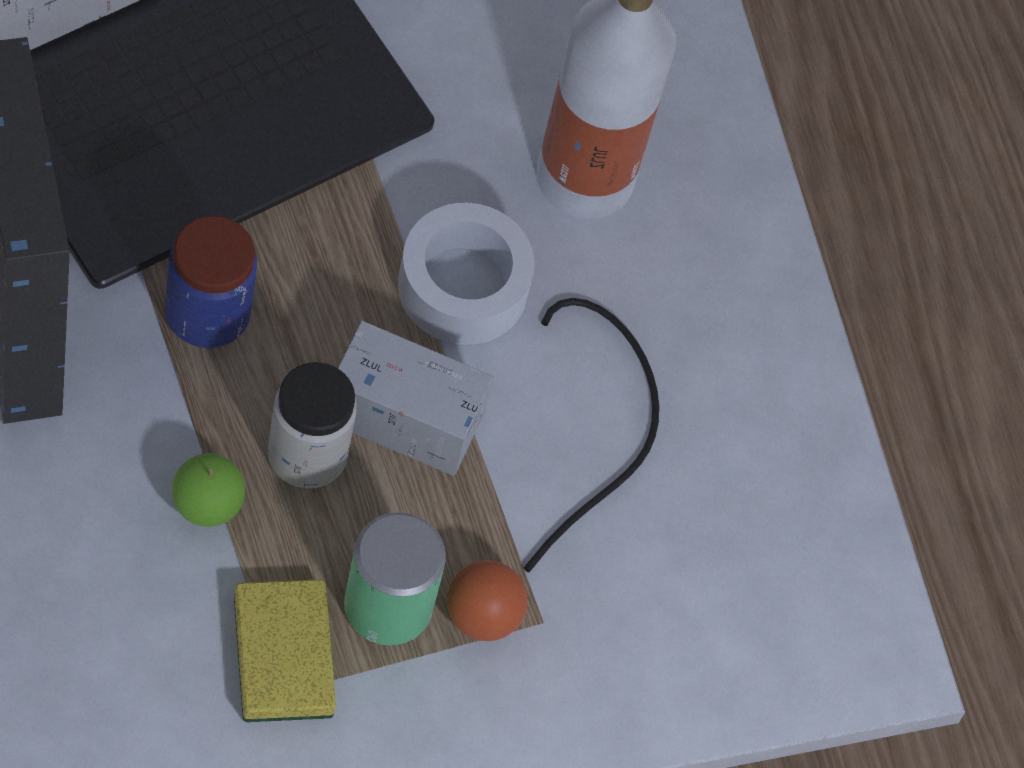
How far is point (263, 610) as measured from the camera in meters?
3.225

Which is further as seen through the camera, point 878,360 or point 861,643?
point 878,360

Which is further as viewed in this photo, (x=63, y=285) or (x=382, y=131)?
(x=382, y=131)

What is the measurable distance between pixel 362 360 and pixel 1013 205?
124.9 centimetres

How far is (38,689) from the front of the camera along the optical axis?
3199 mm

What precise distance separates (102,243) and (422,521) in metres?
0.410

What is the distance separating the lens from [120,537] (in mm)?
3268

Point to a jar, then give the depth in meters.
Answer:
(210, 282), 3.257 meters

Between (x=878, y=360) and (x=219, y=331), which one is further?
(x=878, y=360)

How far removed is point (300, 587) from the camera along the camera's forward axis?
3239mm

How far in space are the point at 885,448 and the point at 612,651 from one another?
0.956 meters

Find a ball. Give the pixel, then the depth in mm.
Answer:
(487,600), 3211 mm

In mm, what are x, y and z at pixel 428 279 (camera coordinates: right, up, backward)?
(-71, 89, -3356)

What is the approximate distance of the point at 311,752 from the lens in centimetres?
320.3

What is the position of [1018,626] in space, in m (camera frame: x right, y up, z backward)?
(0.527, -0.252, -4.090)

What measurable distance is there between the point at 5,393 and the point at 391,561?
359 mm

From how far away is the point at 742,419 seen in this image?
3.389m

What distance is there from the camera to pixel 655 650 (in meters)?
3.281

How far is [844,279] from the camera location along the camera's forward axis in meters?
4.253
